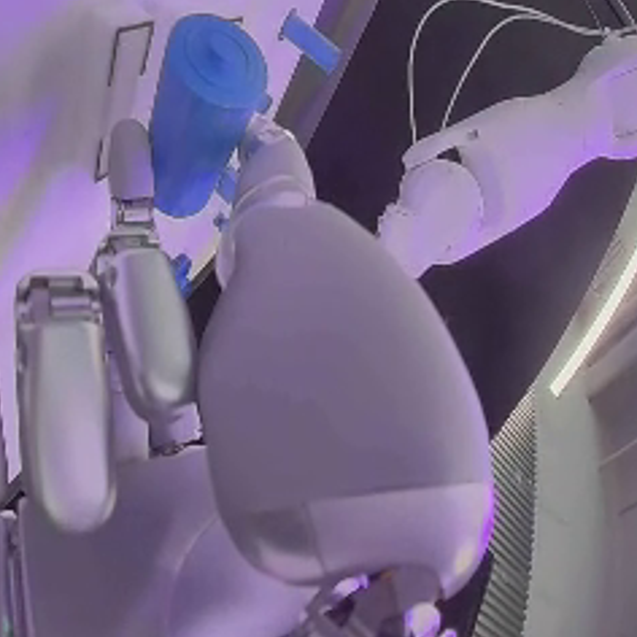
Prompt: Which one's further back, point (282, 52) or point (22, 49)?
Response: Point (282, 52).

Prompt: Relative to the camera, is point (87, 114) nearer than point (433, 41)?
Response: Yes.

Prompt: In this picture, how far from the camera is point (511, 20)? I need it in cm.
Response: Roughly 57.2 centimeters.

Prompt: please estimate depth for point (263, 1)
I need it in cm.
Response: Roughly 17.8 centimeters.

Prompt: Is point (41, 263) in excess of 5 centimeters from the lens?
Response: Yes.

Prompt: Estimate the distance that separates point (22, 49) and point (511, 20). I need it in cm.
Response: Roughly 78.5 centimeters.

